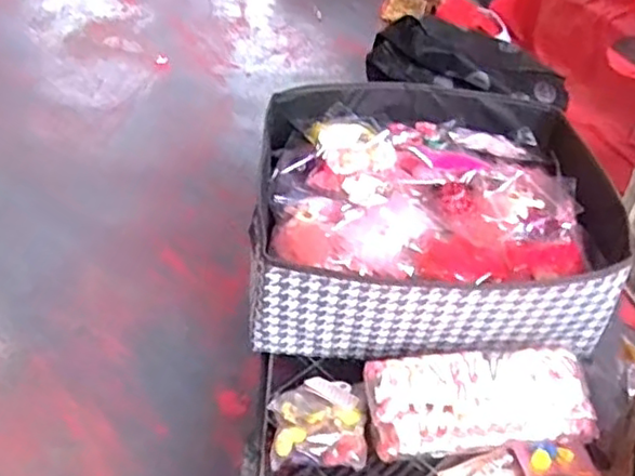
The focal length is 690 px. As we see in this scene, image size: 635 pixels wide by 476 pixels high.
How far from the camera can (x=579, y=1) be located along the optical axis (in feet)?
5.535

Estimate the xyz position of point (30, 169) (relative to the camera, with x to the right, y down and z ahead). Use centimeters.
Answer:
(-55.3, -13.3, 133.3)

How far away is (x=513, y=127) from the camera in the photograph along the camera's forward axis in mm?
947

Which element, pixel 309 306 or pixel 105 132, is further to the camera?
pixel 105 132

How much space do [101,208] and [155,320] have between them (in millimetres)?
320

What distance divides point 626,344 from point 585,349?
1.262 feet

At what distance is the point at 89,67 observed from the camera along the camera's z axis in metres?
1.635

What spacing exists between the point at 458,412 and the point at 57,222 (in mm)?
874

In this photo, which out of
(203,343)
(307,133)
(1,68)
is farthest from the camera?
(1,68)

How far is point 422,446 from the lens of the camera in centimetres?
68.2

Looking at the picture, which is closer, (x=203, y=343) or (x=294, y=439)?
(x=294, y=439)

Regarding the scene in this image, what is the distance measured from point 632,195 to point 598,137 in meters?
0.509

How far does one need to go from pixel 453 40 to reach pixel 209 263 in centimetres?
72.5

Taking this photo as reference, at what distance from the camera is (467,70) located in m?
1.492

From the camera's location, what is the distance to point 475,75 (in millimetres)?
1493

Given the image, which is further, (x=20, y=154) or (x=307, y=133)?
(x=20, y=154)

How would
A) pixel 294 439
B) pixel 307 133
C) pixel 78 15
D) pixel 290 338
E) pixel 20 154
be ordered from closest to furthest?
pixel 294 439 → pixel 290 338 → pixel 307 133 → pixel 20 154 → pixel 78 15

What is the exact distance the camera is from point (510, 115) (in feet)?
3.103

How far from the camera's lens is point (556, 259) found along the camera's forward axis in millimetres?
749

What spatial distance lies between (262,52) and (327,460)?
4.200ft

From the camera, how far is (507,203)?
0.778m

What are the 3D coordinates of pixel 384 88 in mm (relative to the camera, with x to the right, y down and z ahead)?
(91, -203, 929)

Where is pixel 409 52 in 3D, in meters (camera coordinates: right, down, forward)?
(0.196, -0.395, 1.459)
